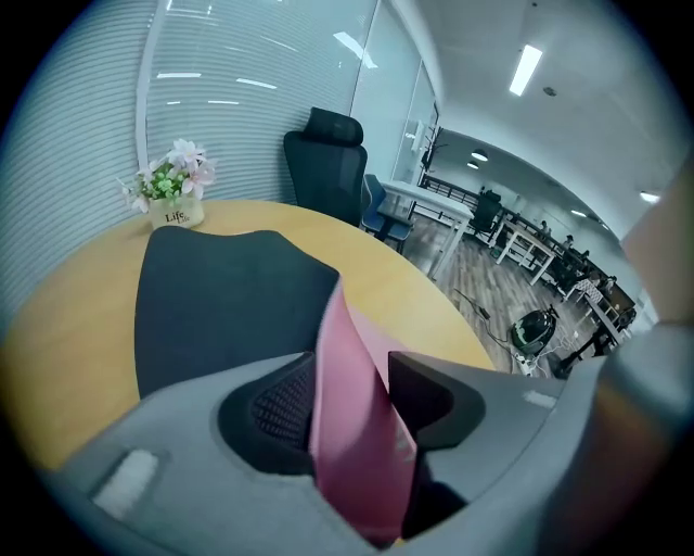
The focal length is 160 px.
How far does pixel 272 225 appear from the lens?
336 millimetres

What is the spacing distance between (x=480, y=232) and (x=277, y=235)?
425.2 cm

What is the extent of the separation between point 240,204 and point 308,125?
56.2cm

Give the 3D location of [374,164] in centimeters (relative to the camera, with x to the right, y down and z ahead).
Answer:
(24.5, -108.0, 142.2)

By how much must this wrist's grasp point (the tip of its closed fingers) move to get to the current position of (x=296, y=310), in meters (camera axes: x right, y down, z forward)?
(-0.057, -0.020, 0.036)

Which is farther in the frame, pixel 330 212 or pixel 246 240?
pixel 330 212

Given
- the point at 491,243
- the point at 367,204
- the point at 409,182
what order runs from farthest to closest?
1. the point at 491,243
2. the point at 409,182
3. the point at 367,204

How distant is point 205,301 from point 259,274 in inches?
3.00

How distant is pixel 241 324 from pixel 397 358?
14.8cm

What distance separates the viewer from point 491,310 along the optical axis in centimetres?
156.1

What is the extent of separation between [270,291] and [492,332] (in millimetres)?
1987

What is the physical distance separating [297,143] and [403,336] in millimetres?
904

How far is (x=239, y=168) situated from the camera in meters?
0.556

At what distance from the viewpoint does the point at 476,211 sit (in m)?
2.825

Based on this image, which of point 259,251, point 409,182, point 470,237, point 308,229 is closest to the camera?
point 259,251

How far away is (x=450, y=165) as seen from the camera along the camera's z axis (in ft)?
11.541

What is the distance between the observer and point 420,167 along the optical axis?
2.381 metres

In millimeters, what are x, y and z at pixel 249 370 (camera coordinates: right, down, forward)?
(-44, 43, 60)

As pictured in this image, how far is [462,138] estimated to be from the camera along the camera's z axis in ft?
9.416

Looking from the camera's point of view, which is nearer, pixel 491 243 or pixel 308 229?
pixel 308 229

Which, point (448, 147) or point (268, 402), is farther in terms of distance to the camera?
point (448, 147)

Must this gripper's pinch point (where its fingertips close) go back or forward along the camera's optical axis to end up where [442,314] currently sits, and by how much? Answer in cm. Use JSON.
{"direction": "forward", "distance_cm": 9.9}

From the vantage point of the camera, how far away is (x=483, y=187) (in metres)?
3.269

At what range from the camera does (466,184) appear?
3485 mm

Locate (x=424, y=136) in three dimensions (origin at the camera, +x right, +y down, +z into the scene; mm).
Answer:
(1213, -2242, 2045)

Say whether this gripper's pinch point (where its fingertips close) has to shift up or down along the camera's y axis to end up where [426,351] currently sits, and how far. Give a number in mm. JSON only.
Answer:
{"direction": "down", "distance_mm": 30}

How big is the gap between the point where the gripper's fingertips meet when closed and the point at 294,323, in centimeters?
6.6
